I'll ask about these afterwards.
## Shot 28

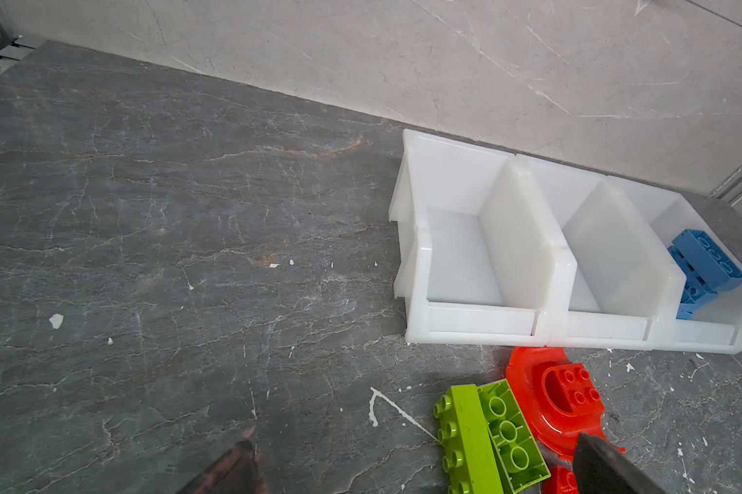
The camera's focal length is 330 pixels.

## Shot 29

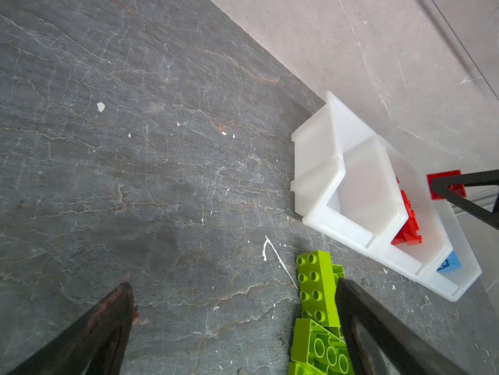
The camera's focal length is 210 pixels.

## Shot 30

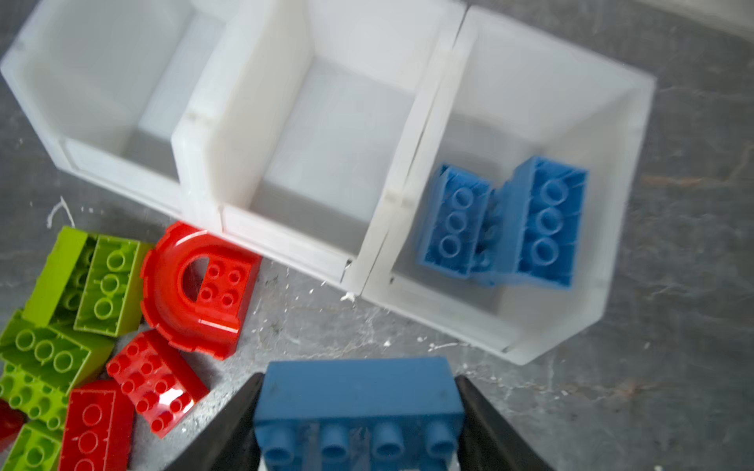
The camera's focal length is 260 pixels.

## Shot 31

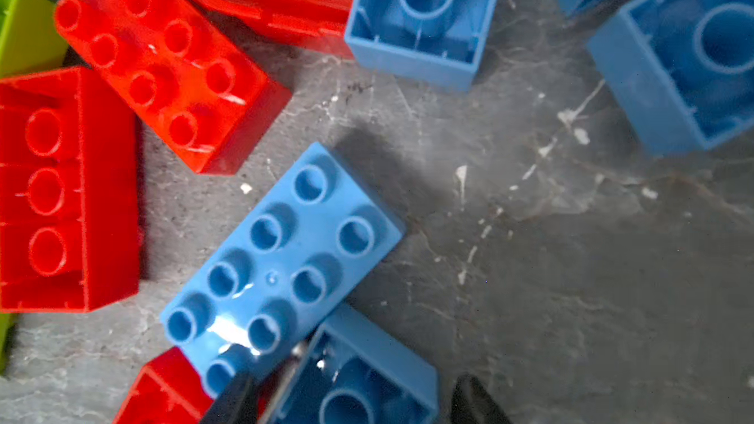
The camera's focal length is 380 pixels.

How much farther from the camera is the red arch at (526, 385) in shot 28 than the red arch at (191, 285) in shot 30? 50 mm
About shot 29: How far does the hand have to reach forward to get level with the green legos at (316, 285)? approx. 79 mm
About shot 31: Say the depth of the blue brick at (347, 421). approx. 93 mm
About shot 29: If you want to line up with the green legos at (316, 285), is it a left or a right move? right
